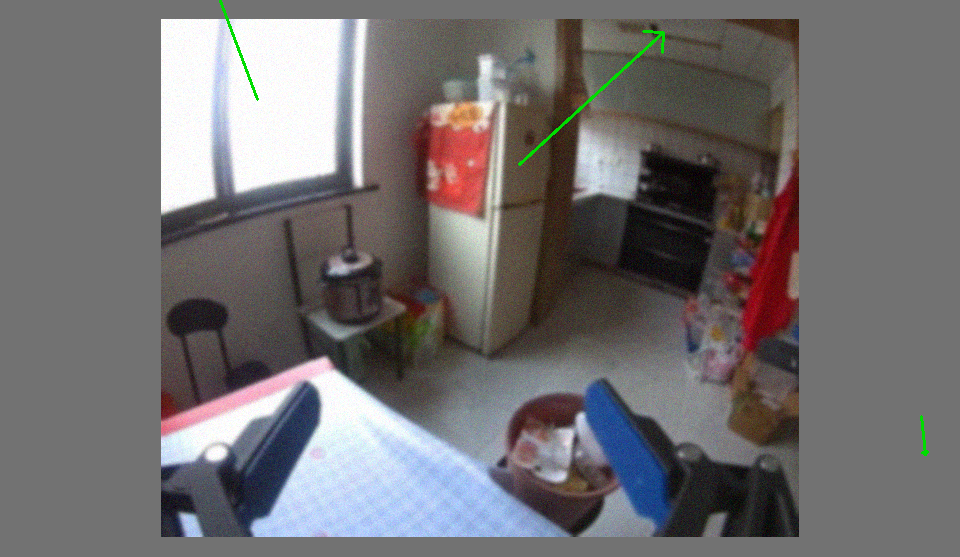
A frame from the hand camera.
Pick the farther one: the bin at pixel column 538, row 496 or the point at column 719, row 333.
the point at column 719, row 333
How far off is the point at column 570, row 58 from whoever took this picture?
158.4 cm
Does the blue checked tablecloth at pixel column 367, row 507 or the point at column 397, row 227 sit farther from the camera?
the point at column 397, row 227
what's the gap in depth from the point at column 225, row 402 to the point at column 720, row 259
195.3 cm
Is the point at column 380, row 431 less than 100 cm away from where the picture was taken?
yes
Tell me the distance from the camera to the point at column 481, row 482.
39.1 cm
